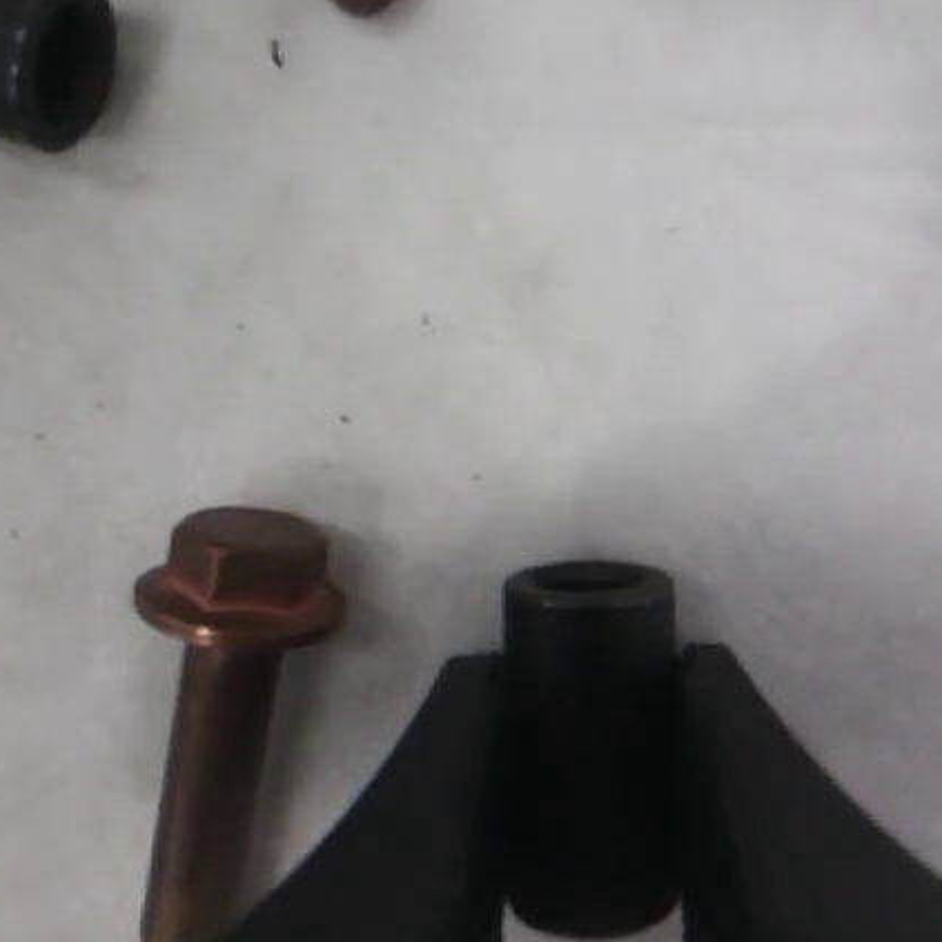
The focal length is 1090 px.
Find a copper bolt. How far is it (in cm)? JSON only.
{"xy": [223, 707], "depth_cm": 10.4}
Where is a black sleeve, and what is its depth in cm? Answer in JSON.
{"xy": [591, 606], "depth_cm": 9.8}
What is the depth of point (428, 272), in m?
0.108
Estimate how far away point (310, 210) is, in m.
0.107
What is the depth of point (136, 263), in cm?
10.8
